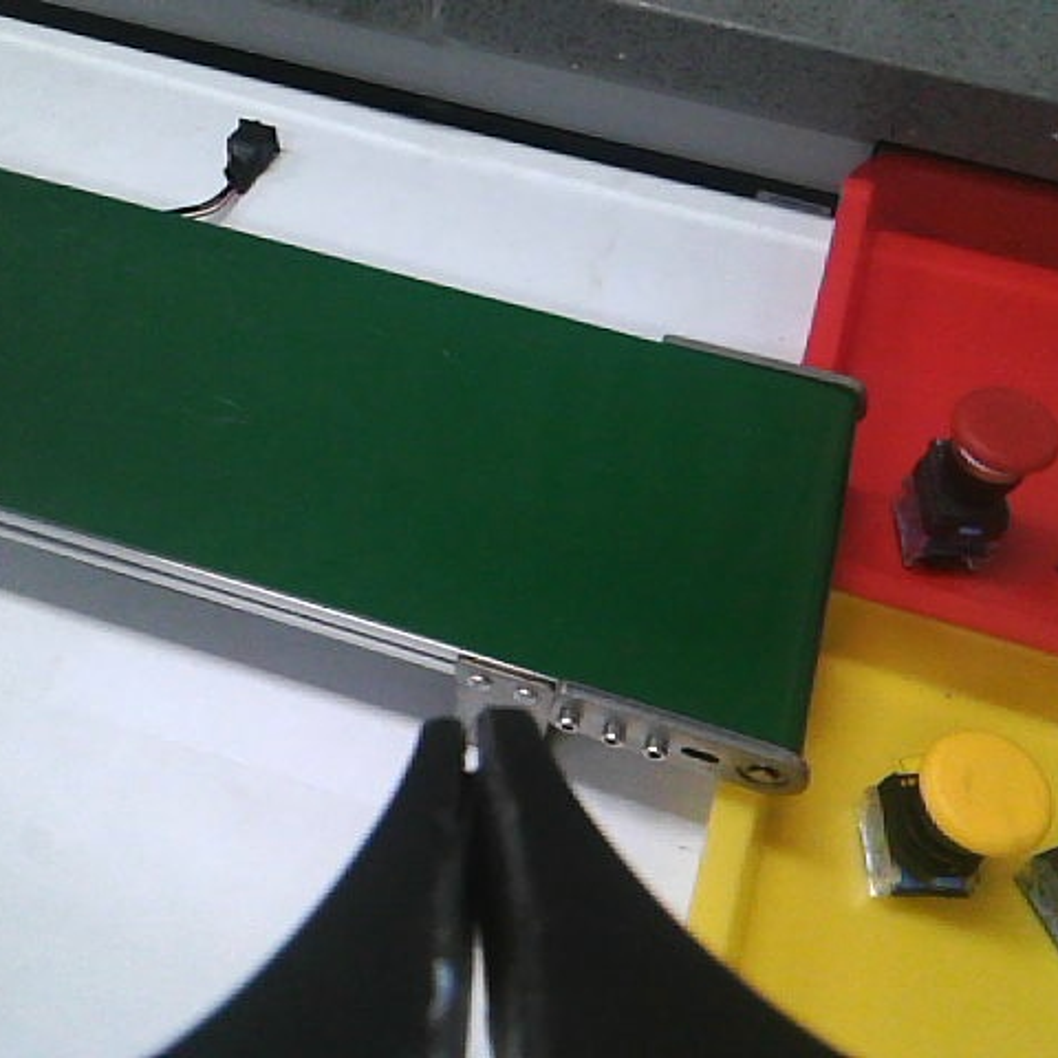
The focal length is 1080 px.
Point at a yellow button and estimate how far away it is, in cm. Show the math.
Location: (986, 792)
Endpoints: (922, 794), (1050, 794)
Size in pixels = 1050 - 922 = 128 px
Physical size ≈ 3.7 cm
Depth = focal length · physical size / size in pixels = 1080 · 3.7 / 128 = 31.2 cm
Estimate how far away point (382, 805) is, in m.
0.388
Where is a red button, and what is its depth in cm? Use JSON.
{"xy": [1003, 430], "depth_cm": 38.2}
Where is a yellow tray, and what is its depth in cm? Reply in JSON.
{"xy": [926, 979], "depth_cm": 35.4}
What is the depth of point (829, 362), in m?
0.458
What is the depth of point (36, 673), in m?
0.412
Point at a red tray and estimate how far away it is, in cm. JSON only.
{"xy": [970, 276], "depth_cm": 52.8}
